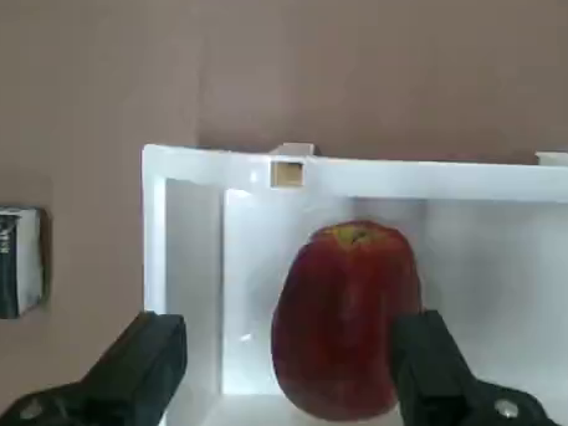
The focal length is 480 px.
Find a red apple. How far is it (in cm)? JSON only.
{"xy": [352, 280], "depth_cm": 19.5}
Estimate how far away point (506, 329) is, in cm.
26.6
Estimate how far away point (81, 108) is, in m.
0.25
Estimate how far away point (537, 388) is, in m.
0.27
